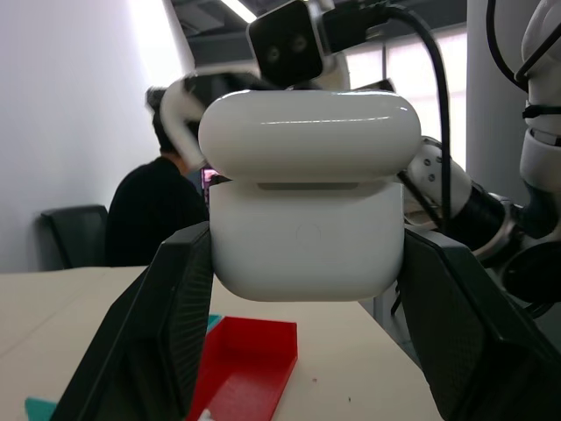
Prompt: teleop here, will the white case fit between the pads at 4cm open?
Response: no

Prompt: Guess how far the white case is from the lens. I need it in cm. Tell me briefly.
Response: Relative to the camera, the white case sits at a depth of 8.6cm.

